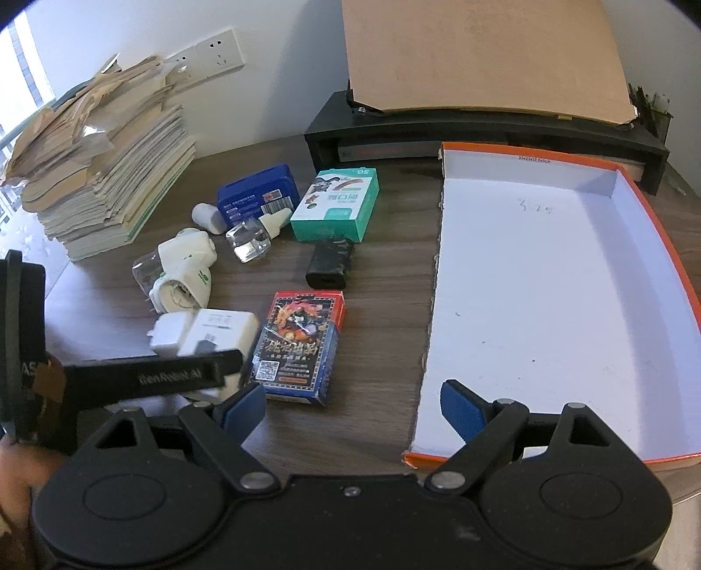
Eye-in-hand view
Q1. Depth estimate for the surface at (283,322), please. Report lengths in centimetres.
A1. 24.9

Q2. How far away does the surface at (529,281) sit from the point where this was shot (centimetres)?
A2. 24.8

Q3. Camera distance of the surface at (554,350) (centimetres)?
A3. 20.7

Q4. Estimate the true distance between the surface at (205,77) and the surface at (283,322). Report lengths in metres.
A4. 0.544

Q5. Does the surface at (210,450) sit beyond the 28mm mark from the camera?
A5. Yes.

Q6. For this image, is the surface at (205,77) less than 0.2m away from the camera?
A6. No.

